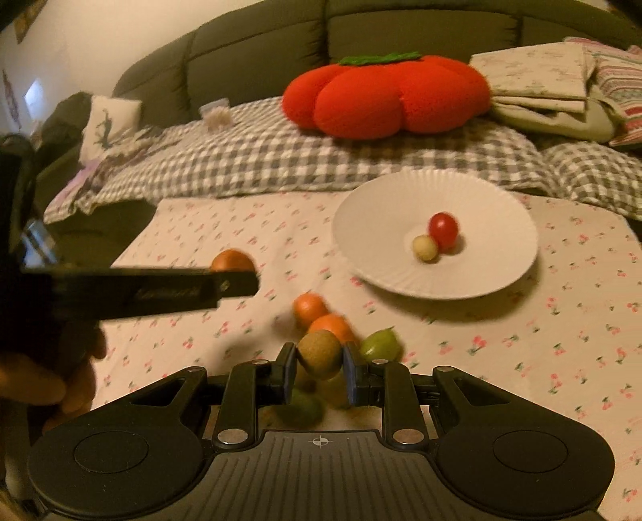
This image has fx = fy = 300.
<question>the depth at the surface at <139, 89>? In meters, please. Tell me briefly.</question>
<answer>Relative to the camera, the surface at <139, 89> sits at a depth of 0.94 m.</answer>
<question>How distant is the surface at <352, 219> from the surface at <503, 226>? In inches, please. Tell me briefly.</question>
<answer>The Euclidean distance from the surface at <503, 226> to the surface at <352, 219> measures 7 in.</answer>
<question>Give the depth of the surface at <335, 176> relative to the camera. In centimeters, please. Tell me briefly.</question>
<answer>The z-distance from the camera to the surface at <335, 176> is 41 cm.</answer>
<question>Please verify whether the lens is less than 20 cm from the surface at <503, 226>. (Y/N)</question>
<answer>N.</answer>
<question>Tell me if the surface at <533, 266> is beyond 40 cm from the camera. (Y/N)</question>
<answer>N.</answer>
